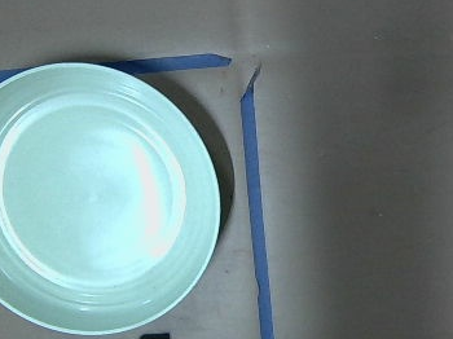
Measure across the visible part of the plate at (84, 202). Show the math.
Physical span ≈ 19.8 cm
Edges: (82, 64), (82, 333)
Span in the image = 333 − 64 = 269 px
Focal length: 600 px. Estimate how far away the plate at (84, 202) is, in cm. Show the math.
Distance from the camera = focal length × physical span ÷ span in the image = 600 × 19.8 ÷ 269 = 44.2 cm
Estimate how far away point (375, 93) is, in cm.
43.0
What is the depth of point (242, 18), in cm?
42.3
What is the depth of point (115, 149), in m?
0.438
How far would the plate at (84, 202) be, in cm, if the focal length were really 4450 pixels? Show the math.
Distance from the camera = focal length × physical span ÷ span in the image = 4450 × 19.8 ÷ 269 = 327.5 cm
